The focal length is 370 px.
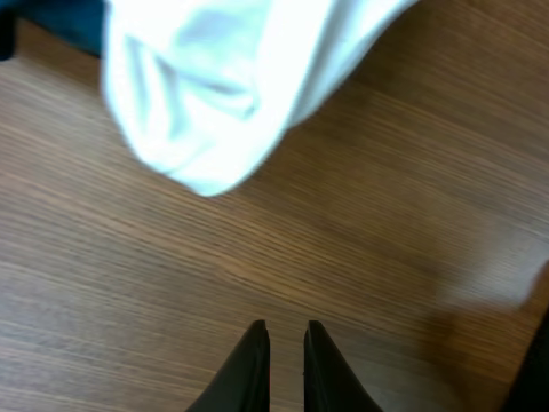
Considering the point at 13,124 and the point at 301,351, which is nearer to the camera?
the point at 13,124

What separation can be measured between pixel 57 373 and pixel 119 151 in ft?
0.431

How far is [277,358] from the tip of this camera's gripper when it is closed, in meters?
0.148

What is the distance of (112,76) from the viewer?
0.322ft

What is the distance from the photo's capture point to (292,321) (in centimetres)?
22.8

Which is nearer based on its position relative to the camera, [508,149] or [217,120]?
[217,120]

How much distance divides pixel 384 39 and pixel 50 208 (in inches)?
8.18

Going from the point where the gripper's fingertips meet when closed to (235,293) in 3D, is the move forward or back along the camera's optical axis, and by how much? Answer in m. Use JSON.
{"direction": "forward", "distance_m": 0.126}

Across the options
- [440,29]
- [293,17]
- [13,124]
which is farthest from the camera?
[440,29]

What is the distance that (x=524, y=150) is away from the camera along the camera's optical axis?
233 millimetres

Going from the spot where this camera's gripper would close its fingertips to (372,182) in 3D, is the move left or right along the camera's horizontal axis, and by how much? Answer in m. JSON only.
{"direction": "right", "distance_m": 0.056}

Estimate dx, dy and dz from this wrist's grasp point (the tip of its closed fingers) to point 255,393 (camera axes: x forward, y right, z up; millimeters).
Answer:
(-27, -6, -1)

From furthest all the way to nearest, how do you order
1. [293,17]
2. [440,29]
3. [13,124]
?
[440,29], [13,124], [293,17]

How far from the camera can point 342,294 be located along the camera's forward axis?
23.0 centimetres

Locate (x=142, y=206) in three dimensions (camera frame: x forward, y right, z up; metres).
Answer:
(0.207, -0.073, 0.000)

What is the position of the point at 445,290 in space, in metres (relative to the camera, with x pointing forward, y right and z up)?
(0.239, 0.113, -0.055)

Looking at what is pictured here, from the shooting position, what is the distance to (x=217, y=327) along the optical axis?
0.222 meters

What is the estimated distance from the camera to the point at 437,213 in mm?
231

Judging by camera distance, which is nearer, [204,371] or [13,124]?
[13,124]

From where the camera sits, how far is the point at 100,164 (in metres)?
0.202

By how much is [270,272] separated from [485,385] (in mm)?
178

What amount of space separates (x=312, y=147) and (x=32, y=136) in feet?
0.487

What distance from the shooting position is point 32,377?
0.696 ft

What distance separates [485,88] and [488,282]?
12.6cm

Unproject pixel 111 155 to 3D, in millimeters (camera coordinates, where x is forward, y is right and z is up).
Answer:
(202, -87, 27)

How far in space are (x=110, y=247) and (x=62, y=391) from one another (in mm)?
89

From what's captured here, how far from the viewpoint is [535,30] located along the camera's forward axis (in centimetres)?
22.3
